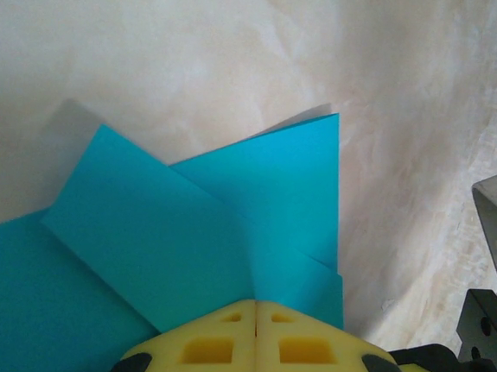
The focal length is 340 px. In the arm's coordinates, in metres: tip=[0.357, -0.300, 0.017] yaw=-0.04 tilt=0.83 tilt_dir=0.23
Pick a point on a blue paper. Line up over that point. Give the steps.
Blue paper: at (155, 235)
Spot straight below the gripper: (250, 315)
Offset right in the image ≈ -0.028 m
Offset up in the image ≈ 0.032 m
Image right, in the arm's axes = (cos(yaw), sin(yaw)) = (cos(-0.04), sin(-0.04)) = (0.999, -0.040)
Image up, in the arm's axes = (-sin(yaw), cos(yaw)) = (0.040, 0.999)
Move = offset right * image right + offset up * image up = -0.028 * (0.999, -0.040) + 0.032 * (0.040, 0.999) = (-0.027, 0.033) m
New position = tip + move = (0.357, -0.300) + (-0.027, 0.033) = (0.330, -0.267) m
Length of the move = sqrt((-0.027)^2 + 0.033^2) = 0.043 m
Already lined up (within 0.02 m)? 0.043 >= 0.02, so no
